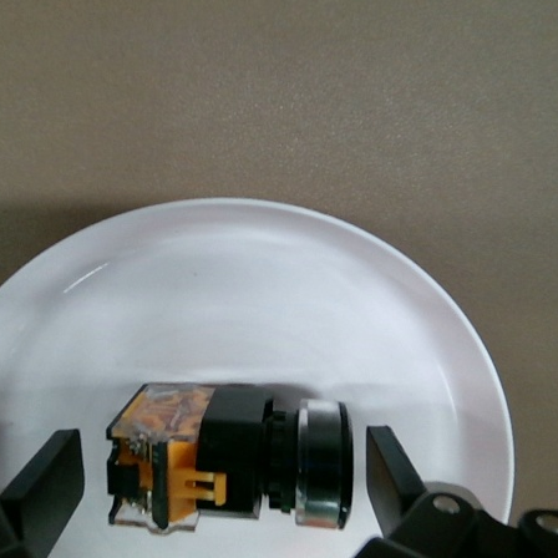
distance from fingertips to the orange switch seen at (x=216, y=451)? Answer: 0.037 m.
